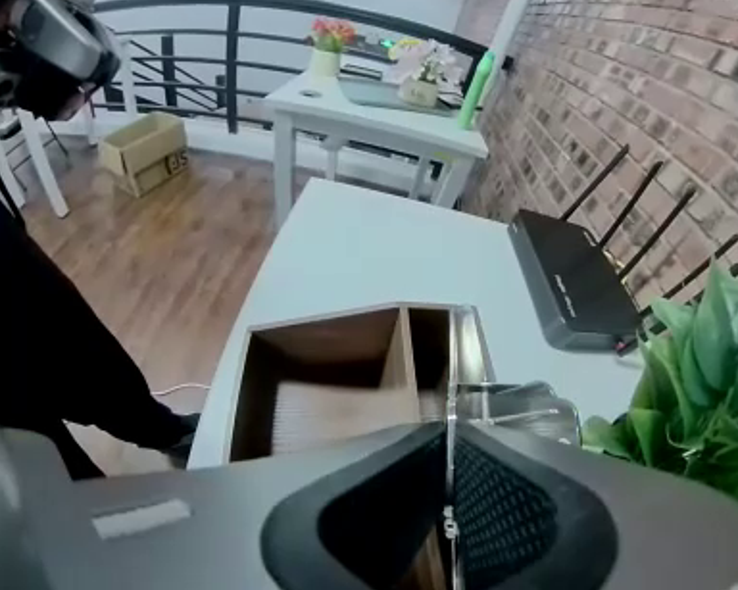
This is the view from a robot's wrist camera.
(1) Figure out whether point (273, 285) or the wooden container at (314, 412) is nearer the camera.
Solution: wooden container at (314, 412)
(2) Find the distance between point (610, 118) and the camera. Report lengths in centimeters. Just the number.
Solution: 46.4
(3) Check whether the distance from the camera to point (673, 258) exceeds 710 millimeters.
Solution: Nope.
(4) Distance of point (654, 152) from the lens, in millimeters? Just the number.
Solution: 343
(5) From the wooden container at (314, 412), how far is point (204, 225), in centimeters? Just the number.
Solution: 138.2
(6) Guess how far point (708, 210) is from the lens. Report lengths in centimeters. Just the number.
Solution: 23.7
